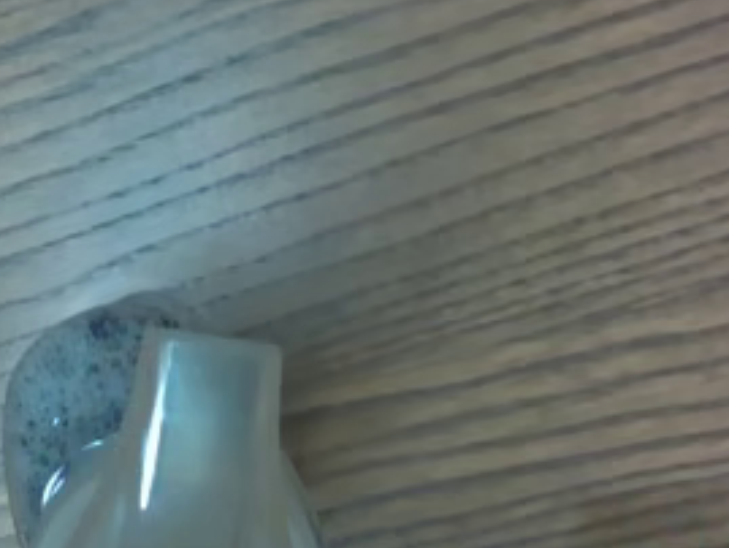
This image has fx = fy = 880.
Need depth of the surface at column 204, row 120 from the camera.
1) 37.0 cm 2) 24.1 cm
2)
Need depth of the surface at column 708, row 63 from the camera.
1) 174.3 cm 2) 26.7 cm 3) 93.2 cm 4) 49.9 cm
2)
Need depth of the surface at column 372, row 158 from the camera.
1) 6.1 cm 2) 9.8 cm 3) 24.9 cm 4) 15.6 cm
3)
